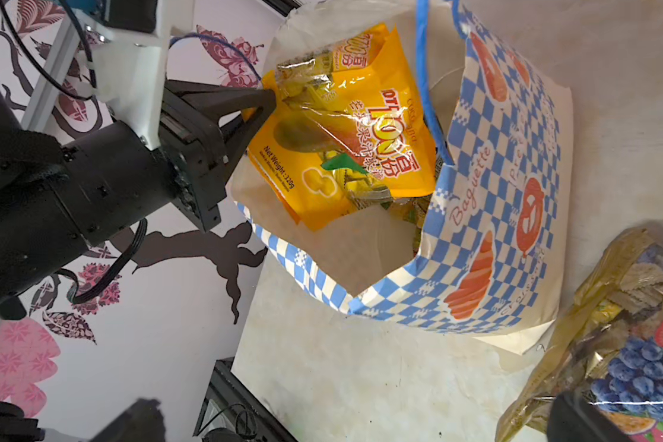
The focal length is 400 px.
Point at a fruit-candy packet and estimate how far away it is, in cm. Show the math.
Position in the image: (341, 152)
Endpoints: (312, 55), (359, 208)
Span in the image = √((359 - 312)² + (208 - 55)²) = 160 px
Actual span ≈ 13.6 cm
Distance from the camera = focal length × actual span / span in the image = 400 × 13.6 / 160 = 34.0 cm
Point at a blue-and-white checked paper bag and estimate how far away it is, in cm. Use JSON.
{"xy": [499, 204], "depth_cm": 27.3}
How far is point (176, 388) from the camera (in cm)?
79.0
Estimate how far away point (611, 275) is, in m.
0.330
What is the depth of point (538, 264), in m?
0.328
